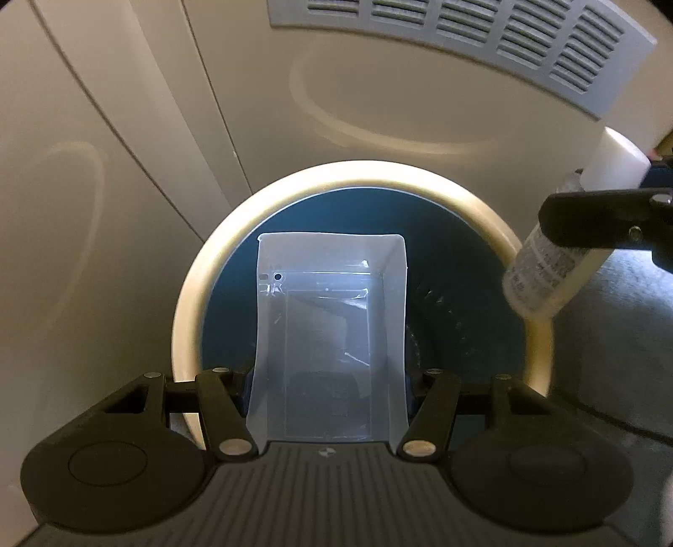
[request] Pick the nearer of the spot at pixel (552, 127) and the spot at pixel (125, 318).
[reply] the spot at pixel (552, 127)
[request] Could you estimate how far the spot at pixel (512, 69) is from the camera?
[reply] 14.6 centimetres
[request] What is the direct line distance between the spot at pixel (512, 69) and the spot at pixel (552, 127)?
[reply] 6.3 centimetres
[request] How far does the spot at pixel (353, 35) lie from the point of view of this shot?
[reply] 16.0 centimetres
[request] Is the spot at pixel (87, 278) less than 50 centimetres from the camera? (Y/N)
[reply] Y
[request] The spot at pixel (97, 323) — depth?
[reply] 23.3 centimetres
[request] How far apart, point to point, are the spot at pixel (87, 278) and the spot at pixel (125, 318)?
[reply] 7.8 centimetres
